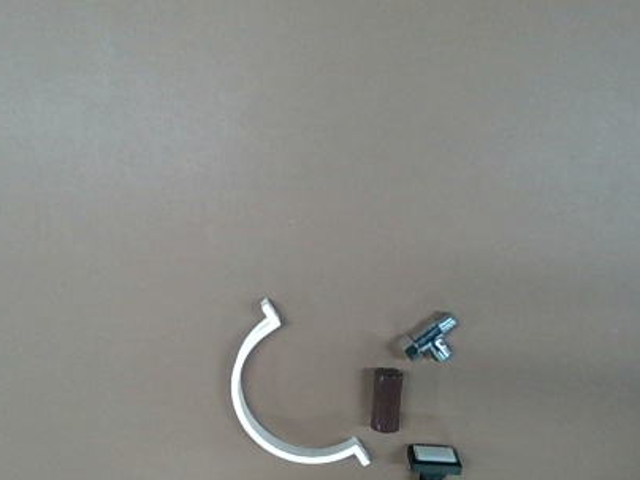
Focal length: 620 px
distance from camera to the spot at (285,59): 0.605 m.
measured depth of the spot at (434,331): 0.612 m.
the spot at (384,414) distance from viewpoint: 0.611 m.
estimated 3D distance, the spot at (452,105) to the spot at (271,303): 0.260 m.
depth to the spot at (273,393): 0.634 m.
